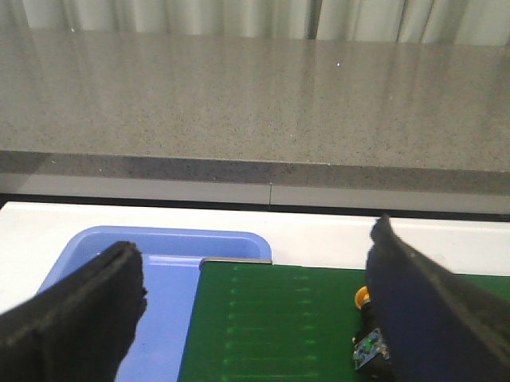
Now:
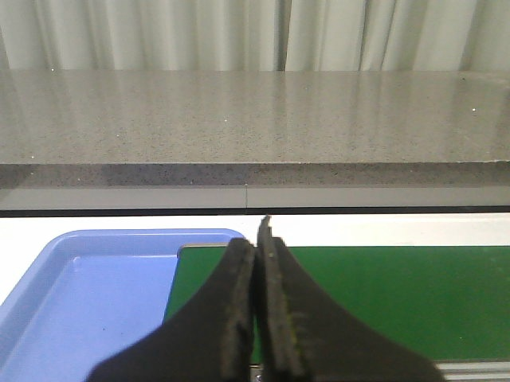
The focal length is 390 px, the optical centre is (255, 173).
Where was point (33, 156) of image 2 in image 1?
[53, 143]
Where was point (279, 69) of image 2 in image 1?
[309, 37]
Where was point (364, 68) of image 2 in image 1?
[403, 39]
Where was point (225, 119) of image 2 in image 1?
[251, 103]
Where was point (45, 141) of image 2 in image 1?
[66, 124]
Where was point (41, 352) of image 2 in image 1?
hidden
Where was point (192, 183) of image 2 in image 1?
[215, 179]
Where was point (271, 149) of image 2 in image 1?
[299, 144]
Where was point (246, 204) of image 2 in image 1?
[270, 201]
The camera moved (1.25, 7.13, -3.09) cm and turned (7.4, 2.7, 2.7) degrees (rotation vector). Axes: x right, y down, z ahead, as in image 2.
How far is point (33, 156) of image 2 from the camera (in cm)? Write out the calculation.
Match in image 1: (53, 143)
Lens distortion: small
Corrected for the turn = (53, 143) rotated by (-7.4, -2.7, -2.7) degrees = (29, 204)
Disparity in y = 204 − 156 = 48 px
Pixels from centre = 204 − 173 = 31 px
Depth = (focal length × move down − pixels from centre × move ahead) / disparity = (390 × 7.13 − 31 × (-3.09)) / 48 = (2780.7 − (-95.79)) / 48 = 2876.49 / 48 = 59.9 cm
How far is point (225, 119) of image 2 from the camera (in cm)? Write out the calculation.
Match in image 1: (251, 103)
Lens distortion: small
Corrected for the turn = (251, 103) rotated by (-7.4, -2.7, -2.7) degrees = (231, 155)
Disparity in y = 155 − 119 = 36 px
Pixels from centre = 155 − 173 = -18 px
Depth = (focal length × move down − pixels from centre × move ahead) / disparity = (390 × 7.13 − (-18) × (-3.09)) / 36 = (2780.7 − 55.62) / 36 = 2725.08 / 36 = 75.7 cm
